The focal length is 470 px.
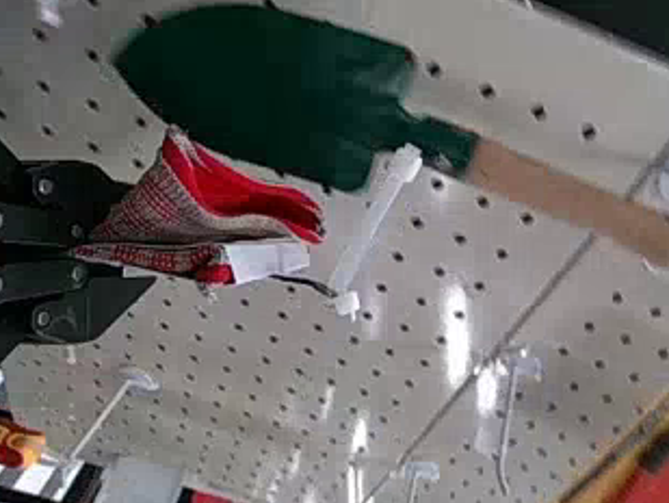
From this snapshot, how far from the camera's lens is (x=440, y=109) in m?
0.24

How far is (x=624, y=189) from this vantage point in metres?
0.25

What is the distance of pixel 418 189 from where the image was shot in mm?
280

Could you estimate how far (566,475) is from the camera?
0.41 metres

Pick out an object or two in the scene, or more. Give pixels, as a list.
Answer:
- hook [373,226]
